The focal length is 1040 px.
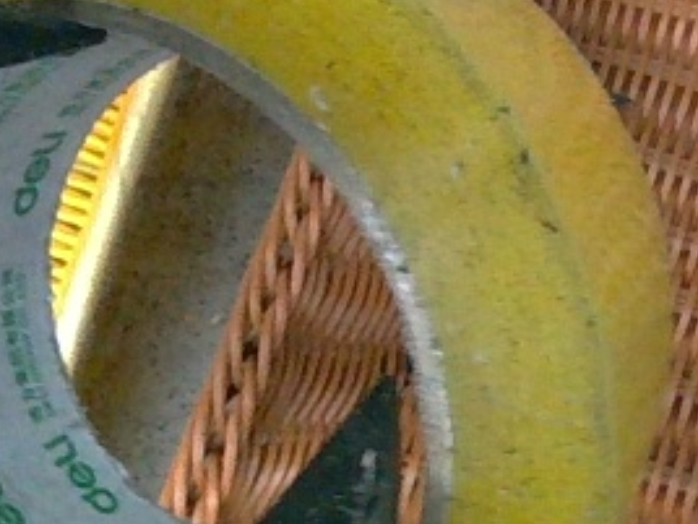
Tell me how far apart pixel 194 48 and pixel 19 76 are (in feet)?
0.134

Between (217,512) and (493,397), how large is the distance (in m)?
0.176

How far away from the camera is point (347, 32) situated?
0.300 feet

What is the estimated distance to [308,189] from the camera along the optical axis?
0.263 meters

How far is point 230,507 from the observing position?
26.2 cm

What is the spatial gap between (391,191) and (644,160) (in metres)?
0.218

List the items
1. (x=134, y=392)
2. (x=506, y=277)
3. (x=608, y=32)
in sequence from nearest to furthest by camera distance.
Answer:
(x=506, y=277) → (x=608, y=32) → (x=134, y=392)

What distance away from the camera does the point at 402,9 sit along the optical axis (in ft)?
0.294

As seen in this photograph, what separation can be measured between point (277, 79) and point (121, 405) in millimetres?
245

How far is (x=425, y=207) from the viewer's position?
91 millimetres

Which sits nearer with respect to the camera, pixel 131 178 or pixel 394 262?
pixel 394 262

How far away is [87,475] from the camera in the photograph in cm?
15.5

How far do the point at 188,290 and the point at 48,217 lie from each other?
172 millimetres

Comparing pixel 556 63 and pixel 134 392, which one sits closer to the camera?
pixel 556 63

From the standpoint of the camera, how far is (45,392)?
158 mm

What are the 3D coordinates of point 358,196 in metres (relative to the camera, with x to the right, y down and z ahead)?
(0.001, -0.006, 0.094)

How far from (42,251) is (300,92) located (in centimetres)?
7.7

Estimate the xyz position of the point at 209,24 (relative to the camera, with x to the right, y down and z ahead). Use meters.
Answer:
(-0.013, -0.022, 0.097)

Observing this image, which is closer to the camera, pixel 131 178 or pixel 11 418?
pixel 11 418

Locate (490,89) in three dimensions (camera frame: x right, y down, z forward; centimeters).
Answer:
(1.2, -1.5, 8.8)

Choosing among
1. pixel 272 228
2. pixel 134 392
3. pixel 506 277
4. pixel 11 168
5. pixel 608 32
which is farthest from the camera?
pixel 134 392

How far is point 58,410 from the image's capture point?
0.519 feet

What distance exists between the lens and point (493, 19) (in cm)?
10.0
